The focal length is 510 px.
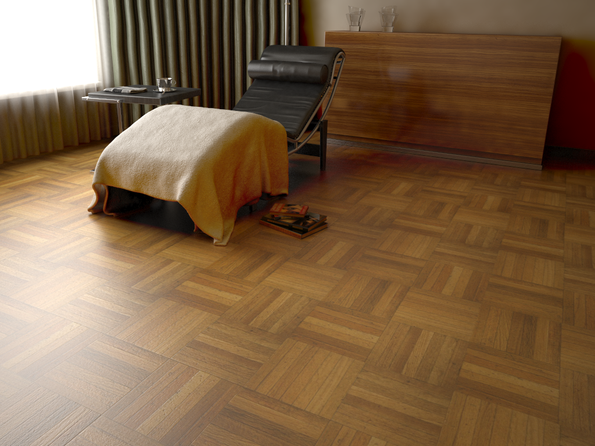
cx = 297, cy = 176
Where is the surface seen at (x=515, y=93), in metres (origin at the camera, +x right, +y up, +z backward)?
(1.49, 0.57, -3.52)

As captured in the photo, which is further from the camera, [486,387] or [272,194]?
[272,194]

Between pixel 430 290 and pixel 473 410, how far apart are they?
632 millimetres

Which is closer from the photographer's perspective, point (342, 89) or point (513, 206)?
point (513, 206)

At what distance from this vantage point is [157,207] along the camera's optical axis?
9.01ft

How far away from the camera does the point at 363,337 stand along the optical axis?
165 centimetres

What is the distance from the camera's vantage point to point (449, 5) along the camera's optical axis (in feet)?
13.0

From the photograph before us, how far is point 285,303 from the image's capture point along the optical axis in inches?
72.3

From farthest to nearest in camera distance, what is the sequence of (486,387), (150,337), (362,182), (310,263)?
(362,182)
(310,263)
(150,337)
(486,387)

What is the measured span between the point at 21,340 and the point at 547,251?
2104 mm

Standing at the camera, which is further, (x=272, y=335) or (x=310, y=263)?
(x=310, y=263)

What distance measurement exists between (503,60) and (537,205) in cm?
114

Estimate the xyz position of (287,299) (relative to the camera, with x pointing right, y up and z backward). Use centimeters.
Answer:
(-3, -45, -186)

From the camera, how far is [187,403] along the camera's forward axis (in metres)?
1.35

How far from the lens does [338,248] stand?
7.50 ft

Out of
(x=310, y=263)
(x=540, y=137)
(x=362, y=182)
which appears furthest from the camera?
(x=540, y=137)

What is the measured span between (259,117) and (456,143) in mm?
1765

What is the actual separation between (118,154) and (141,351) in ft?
3.85

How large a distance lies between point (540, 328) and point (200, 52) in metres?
3.38

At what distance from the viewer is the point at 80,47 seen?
12.4ft

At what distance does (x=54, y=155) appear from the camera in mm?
3730

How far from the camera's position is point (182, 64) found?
13.6 ft

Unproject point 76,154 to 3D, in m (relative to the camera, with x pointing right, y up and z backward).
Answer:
(-1.63, 0.17, -3.79)
